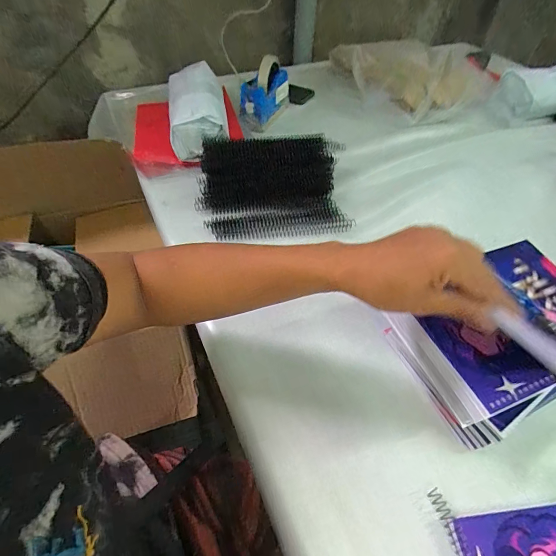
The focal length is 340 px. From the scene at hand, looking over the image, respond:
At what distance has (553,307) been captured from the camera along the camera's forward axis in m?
0.34

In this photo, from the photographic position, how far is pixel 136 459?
417 millimetres

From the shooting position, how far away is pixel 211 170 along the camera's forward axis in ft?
1.92

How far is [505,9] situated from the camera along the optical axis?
1254mm

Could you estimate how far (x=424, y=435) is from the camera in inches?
13.79

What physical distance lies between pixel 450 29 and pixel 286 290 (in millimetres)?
1512

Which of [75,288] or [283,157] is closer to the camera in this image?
[75,288]

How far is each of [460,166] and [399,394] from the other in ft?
1.79

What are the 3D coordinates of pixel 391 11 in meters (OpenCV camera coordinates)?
(0.400, -0.940, 1.187)

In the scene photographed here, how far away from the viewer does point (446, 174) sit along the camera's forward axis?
687 millimetres

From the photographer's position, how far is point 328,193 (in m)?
0.58

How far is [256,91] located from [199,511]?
740mm

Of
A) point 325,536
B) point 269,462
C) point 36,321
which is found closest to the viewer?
point 36,321

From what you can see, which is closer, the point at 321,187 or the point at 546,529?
the point at 546,529

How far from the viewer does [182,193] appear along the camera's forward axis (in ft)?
1.88

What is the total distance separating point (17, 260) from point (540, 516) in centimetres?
46.8

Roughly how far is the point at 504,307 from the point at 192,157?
1.867ft

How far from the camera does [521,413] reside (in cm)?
34.2

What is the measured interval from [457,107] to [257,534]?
92.0 cm

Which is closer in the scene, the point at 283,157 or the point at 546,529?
the point at 546,529

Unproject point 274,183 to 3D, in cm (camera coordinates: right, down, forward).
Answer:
(-0.5, -16.3, 57.8)

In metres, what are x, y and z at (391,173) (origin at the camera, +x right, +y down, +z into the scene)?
(0.224, -0.207, 0.665)

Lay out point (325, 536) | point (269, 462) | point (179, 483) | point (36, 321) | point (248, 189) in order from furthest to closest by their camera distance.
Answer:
point (248, 189) > point (179, 483) > point (269, 462) > point (325, 536) > point (36, 321)
